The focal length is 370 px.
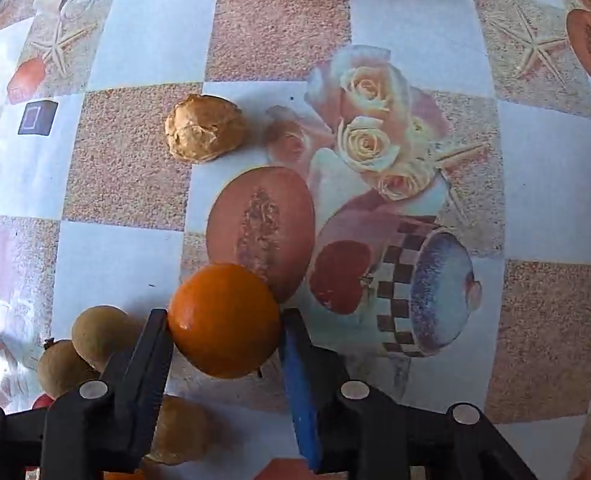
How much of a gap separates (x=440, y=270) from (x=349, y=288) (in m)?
0.035

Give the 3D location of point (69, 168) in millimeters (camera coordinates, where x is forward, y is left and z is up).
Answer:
(148, 104, 33)

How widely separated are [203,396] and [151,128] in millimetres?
114

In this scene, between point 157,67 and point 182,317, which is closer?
point 182,317

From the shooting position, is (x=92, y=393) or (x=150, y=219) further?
(x=150, y=219)

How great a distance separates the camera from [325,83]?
0.142m

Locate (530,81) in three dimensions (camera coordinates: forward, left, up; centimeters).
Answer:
(13.4, -11.0, 6.7)

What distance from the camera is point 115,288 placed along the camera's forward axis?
141 mm

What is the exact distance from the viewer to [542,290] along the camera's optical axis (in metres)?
0.126

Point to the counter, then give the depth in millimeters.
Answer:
(404, 52), 140 millimeters

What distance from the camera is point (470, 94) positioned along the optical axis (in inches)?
5.35

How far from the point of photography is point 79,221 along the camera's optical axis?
14.5 centimetres

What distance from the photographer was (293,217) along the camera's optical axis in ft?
0.453

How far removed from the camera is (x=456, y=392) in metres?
0.126

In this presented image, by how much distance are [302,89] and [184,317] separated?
0.325 feet

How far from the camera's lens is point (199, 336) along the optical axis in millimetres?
99

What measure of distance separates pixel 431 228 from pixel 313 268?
4.7cm

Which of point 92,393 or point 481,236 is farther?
point 481,236
